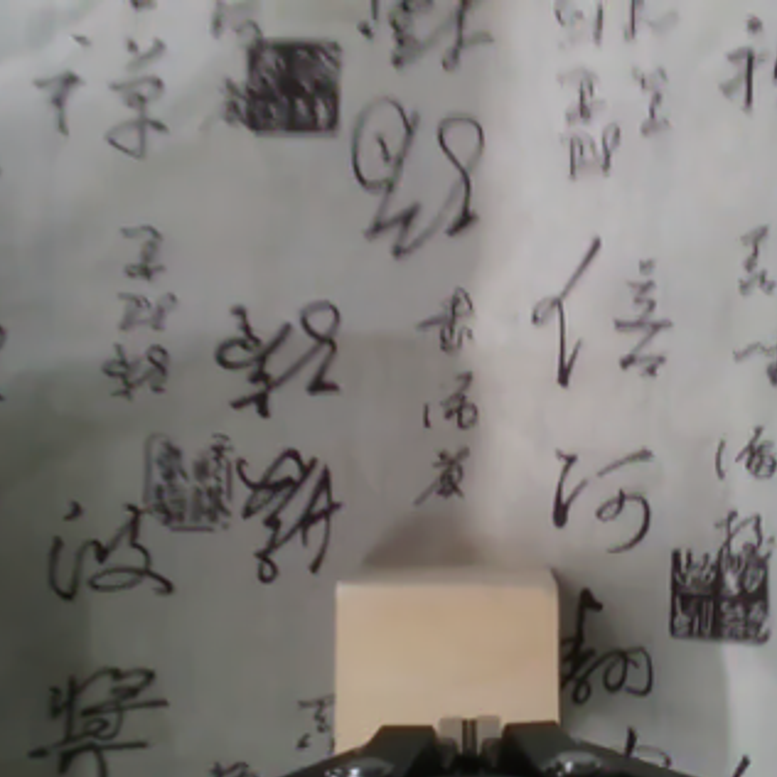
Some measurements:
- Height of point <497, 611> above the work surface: 0.056 m.
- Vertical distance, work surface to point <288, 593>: 0.000 m.
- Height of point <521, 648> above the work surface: 0.057 m.
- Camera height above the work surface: 0.357 m.
